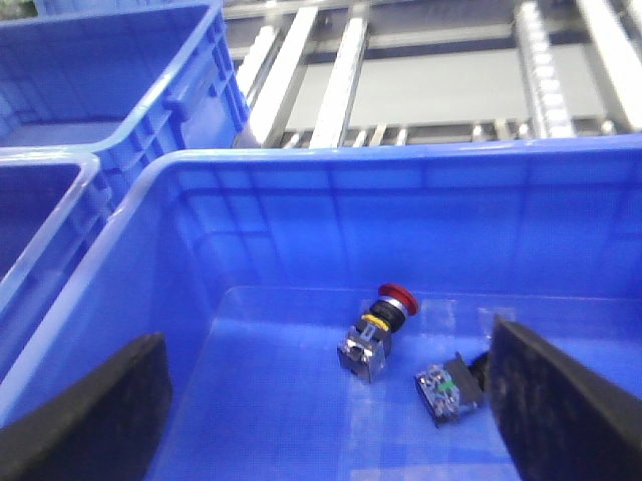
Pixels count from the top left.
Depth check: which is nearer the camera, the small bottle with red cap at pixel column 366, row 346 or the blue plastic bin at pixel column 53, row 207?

The small bottle with red cap.

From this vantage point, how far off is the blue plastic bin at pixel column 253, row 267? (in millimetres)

471 millimetres.

